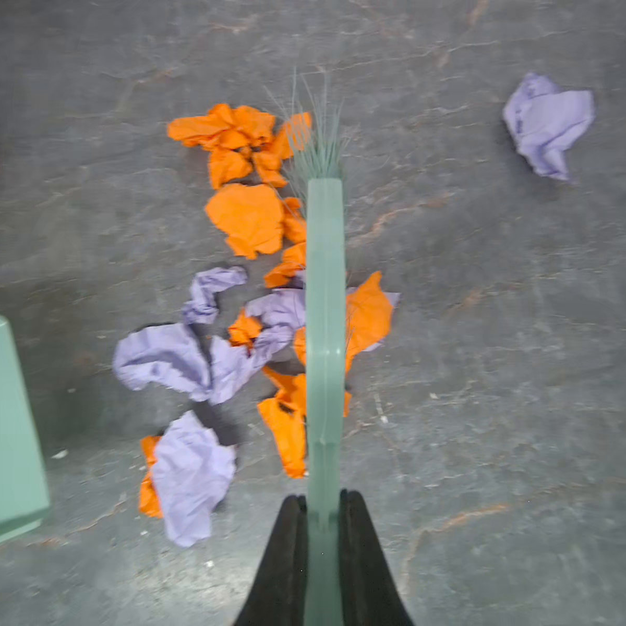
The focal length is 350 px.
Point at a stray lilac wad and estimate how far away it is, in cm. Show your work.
Location: (546, 124)
Endpoints: (504, 106), (578, 139)
Size in the image = sqrt((578 - 504)**2 + (139 - 106)**2) = 81 px
True size ~ 7.5 cm
Distance = focal length * true size / size in the image = 350 * 7.5 / 81 = 32.4 cm
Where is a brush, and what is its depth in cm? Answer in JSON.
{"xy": [324, 282], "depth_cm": 8.4}
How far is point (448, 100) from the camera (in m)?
0.38
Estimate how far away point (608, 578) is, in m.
0.28
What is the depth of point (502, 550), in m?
0.28
